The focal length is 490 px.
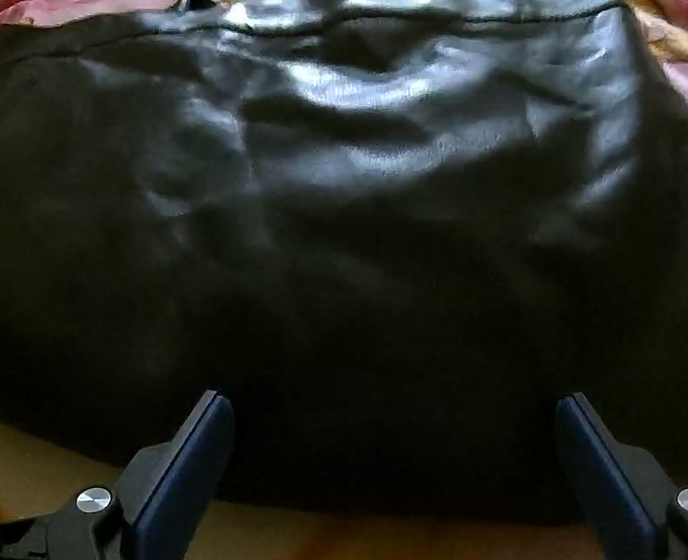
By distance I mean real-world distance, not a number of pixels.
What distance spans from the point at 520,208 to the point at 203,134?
11.2 centimetres

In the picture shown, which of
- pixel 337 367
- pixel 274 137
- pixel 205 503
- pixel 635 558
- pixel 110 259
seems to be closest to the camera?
pixel 635 558

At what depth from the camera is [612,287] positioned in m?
0.111

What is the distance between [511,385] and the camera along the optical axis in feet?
0.354

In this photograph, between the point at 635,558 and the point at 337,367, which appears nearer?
the point at 635,558

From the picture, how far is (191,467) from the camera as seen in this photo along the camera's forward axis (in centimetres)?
8.9

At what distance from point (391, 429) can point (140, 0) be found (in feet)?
1.618

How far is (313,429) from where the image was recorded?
111 millimetres

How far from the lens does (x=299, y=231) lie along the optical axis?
0.434 feet

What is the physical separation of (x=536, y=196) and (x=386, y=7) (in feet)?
0.438

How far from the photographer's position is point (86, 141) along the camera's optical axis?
0.171 meters

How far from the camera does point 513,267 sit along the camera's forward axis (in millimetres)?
117

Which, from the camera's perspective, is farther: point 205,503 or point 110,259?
point 110,259

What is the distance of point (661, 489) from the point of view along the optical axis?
0.222ft

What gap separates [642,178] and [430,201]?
0.065 m

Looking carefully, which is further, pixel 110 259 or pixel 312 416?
pixel 110 259

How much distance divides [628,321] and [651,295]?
1.0 centimetres

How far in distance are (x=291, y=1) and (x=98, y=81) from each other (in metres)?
0.105

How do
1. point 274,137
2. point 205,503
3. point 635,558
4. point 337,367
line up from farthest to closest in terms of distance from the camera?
point 274,137 → point 337,367 → point 205,503 → point 635,558

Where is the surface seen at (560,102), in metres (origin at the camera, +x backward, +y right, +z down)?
(-0.151, 0.075, -0.063)

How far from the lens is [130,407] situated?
11.9 centimetres

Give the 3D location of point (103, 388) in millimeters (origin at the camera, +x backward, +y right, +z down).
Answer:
(-121, -67, 30)

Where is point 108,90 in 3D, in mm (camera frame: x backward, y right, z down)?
(-190, -109, -84)
